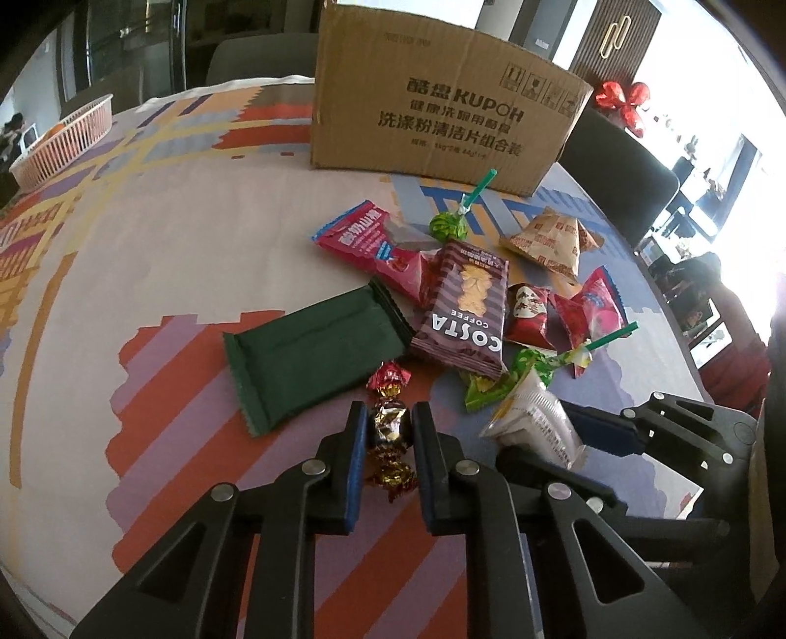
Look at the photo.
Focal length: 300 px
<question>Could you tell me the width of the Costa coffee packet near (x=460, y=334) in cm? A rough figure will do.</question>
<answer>roughly 4cm</answer>
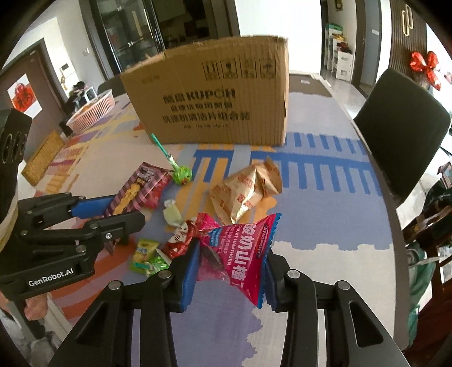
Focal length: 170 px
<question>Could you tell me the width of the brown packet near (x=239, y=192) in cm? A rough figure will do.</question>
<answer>roughly 4cm</answer>
